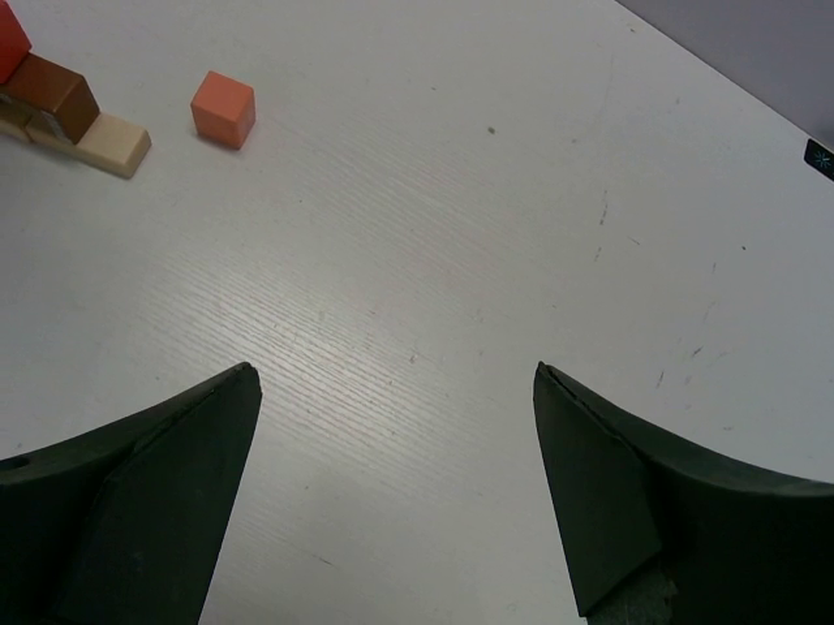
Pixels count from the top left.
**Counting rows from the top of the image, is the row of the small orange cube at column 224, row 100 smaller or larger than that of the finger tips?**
smaller

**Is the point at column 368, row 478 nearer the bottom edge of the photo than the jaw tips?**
yes

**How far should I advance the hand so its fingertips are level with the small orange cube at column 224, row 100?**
22.4cm

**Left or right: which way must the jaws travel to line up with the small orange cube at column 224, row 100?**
left

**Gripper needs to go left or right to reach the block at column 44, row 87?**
left

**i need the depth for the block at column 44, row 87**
27.5cm

